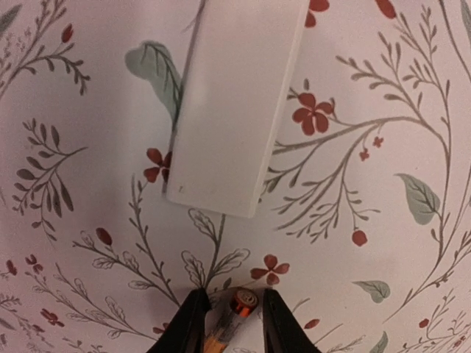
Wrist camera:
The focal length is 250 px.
fingertip-to-thin white plastic cover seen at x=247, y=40 displacement ... Right by 0 cm, up by 9 cm, forward by 1 cm.
